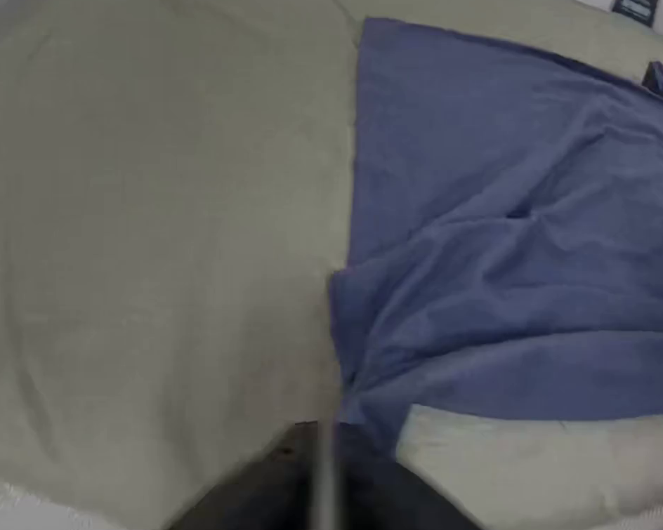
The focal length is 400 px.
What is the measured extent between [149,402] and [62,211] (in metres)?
0.161

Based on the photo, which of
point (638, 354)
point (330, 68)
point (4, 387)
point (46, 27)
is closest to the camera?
point (4, 387)

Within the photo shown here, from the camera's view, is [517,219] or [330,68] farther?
[330,68]

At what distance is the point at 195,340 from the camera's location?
0.196 metres

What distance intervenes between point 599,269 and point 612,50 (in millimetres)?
607

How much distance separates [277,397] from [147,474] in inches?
2.93

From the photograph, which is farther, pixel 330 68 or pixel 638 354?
pixel 330 68

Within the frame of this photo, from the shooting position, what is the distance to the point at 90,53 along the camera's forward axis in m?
0.378

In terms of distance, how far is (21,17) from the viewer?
498 mm

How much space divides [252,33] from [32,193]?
0.297 m

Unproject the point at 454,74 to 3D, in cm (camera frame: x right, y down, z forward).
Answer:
(12.7, -19.6, 36.8)

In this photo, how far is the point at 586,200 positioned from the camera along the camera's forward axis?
0.905 feet

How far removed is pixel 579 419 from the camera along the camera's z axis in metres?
0.191

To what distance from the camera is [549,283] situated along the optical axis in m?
0.232

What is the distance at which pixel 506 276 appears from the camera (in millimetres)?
233

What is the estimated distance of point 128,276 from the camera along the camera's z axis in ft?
0.706

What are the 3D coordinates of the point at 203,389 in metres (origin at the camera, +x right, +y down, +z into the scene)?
(-0.063, 0.061, 0.183)

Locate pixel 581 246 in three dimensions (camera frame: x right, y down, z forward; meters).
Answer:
(0.179, -0.013, 0.250)

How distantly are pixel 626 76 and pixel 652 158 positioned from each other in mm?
274

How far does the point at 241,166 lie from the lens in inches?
10.61

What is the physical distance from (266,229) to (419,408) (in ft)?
0.444

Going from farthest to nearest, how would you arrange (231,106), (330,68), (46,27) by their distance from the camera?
(46,27) → (330,68) → (231,106)

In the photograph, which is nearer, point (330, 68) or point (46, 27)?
point (330, 68)
